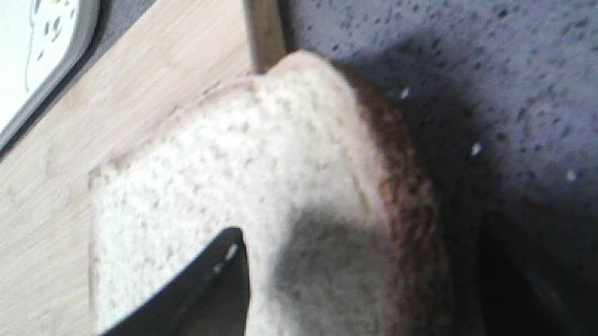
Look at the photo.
1. Does the extended centerline of the gripper come within 5 cm of the bread? Reply YES or NO.
YES.
2. How far ahead, along the approach direction, is the cutting board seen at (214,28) from the gripper fingers? Answer in a sentence.
Counting only the direction the gripper points, the cutting board is ahead of the jaw tips by 10.4 cm.
3. how much do i slide the jaws over and up or down so they're lined up on the cutting board
Answer in a sentence.
The in-plane displacement between the gripper axis and the cutting board amounts to 5.6 cm left and 2.7 cm up.
4. gripper pushed 1 cm where it points... still short of the bread? Reply YES or NO.
YES.
